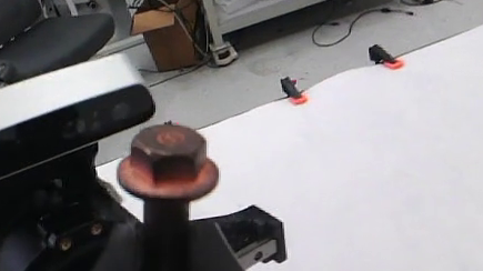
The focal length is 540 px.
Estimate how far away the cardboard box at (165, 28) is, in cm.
238.1
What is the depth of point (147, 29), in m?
2.208
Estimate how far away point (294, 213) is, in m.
0.515
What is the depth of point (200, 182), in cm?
10.0
